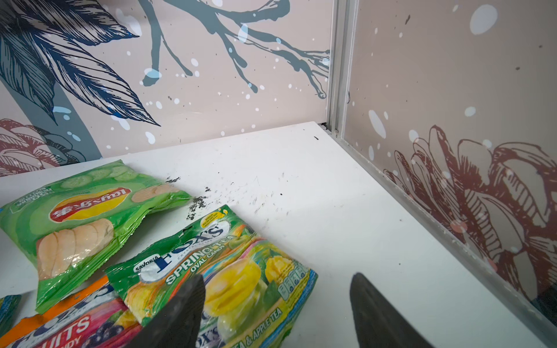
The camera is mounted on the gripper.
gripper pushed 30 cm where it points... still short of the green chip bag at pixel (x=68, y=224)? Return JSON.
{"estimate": false}
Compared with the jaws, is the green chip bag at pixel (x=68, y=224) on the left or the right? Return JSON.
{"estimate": "left"}
